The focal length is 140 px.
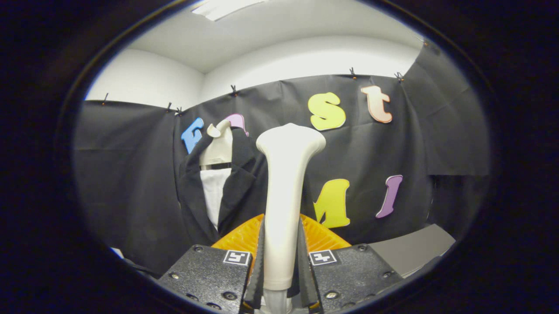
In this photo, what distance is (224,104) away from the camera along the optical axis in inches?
33.57

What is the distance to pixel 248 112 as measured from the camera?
800mm

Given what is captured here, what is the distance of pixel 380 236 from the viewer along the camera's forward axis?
1.892ft

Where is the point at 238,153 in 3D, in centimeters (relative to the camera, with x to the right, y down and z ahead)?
(-10.0, -1.4, 30.1)

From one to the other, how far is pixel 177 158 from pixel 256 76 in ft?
3.33

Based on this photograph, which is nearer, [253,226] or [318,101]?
[253,226]

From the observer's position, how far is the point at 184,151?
88.8 centimetres

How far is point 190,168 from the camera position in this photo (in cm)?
32.7

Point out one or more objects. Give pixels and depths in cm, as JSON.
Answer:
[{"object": "pale mannequin bust", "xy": [218, 146], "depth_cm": 34.3}, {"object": "white shirt", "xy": [214, 194], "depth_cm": 30.4}, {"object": "white garment steamer", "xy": [285, 192], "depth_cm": 12.4}, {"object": "dark jacket", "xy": [238, 183], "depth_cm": 27.3}]

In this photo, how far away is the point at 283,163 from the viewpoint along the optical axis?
0.454 ft

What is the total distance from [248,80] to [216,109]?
452mm

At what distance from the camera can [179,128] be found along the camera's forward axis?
90.8cm

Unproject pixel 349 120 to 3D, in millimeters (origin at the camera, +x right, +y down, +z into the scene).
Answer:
(345, -233, 659)

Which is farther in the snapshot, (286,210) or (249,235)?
(286,210)

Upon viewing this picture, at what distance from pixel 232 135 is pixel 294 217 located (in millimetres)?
286

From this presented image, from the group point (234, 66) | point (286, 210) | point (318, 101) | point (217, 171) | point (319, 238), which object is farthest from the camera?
point (234, 66)

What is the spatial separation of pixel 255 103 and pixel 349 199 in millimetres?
827

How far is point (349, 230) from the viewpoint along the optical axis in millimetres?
618
